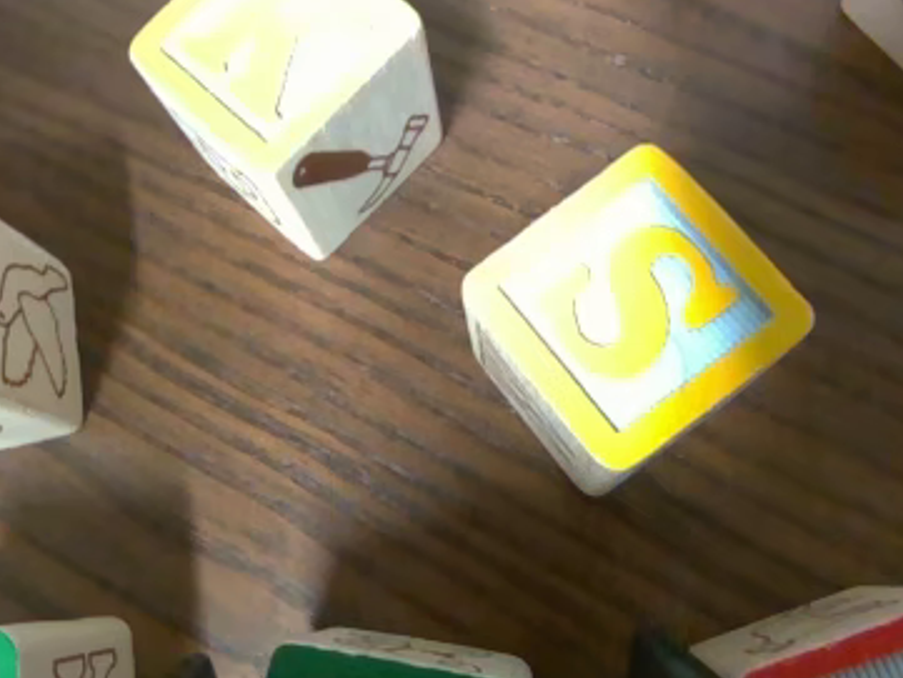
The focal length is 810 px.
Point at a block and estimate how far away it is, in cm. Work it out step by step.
Location: (636, 311)
Endpoints: (549, 213), (706, 414)
Apparent span = sqrt((706 - 549)^2 + (414 - 213)^2) = 255 px
True span ≈ 3.0 cm
Distance = focal length * true span / apparent span = 810 * 3.0 / 255 = 9.5 cm
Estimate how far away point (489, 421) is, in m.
0.124
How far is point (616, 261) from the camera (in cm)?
9.4
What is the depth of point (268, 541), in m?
0.124
